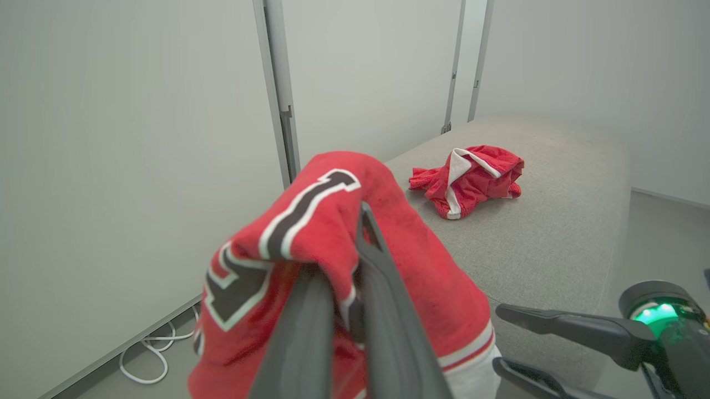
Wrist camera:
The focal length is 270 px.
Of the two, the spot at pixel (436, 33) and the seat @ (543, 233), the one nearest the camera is the seat @ (543, 233).
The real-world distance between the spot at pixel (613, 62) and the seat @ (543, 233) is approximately 1.084 meters.
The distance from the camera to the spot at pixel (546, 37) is 1.147 meters.
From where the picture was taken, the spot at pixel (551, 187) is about 0.583 meters away.
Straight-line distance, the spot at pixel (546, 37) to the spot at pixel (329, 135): 1.063 meters.
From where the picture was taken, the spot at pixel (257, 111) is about 0.699 meters away.
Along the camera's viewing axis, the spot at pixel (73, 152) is 0.452 meters out.
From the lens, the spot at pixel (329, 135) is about 0.929 meters away.
